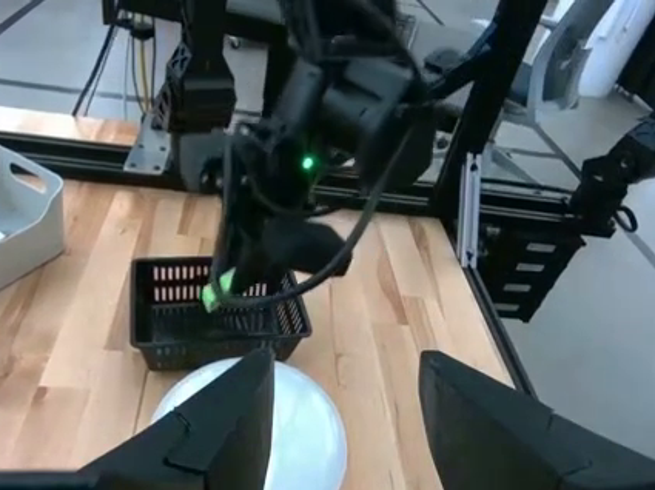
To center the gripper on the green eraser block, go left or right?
Left.
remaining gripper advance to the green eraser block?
31.5 cm.
